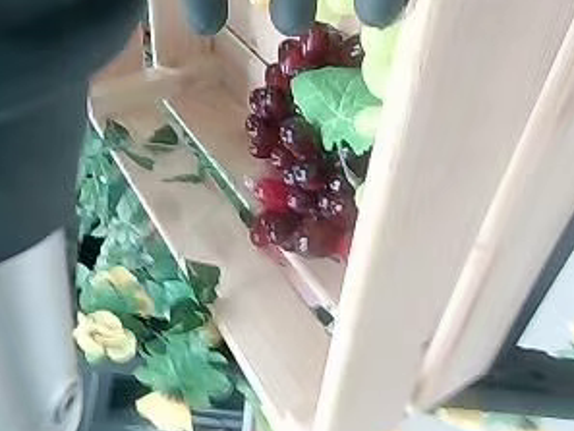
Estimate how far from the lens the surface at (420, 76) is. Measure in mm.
approximately 172 mm
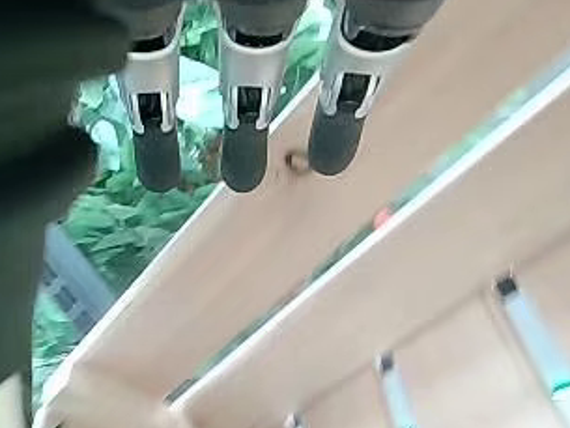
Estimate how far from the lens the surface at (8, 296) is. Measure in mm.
approximately 60 mm
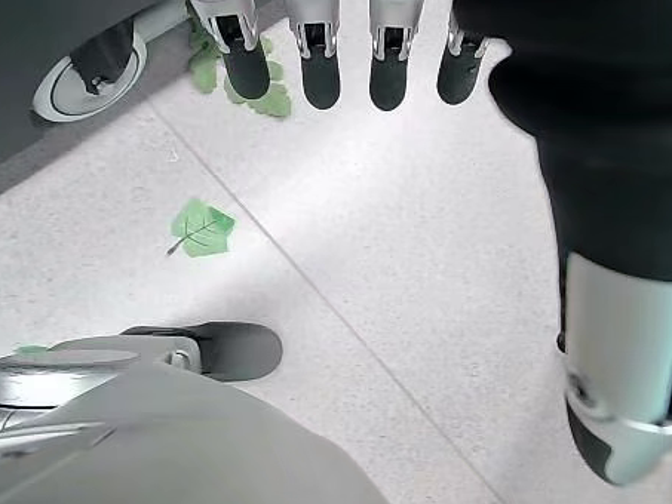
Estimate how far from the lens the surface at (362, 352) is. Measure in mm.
approximately 644 mm
